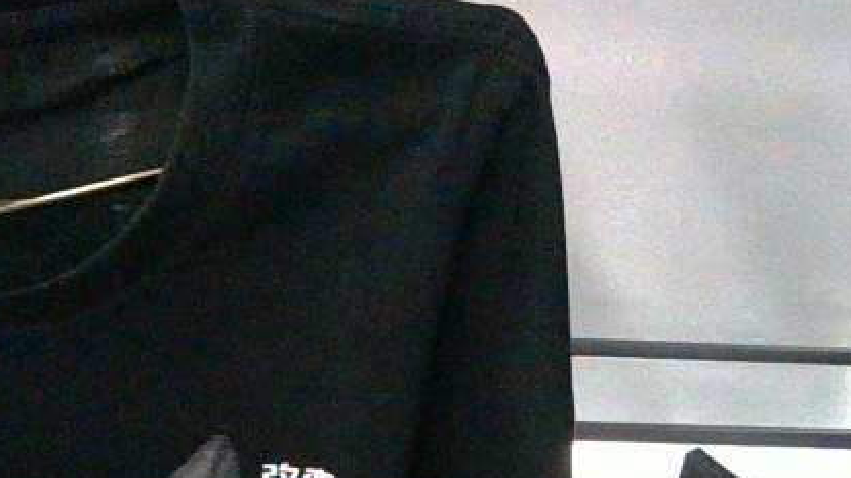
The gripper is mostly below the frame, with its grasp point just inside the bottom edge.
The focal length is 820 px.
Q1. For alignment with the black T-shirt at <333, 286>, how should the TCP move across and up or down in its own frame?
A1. left 22 millimeters, down 60 millimeters

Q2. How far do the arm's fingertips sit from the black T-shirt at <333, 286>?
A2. 173 millimeters

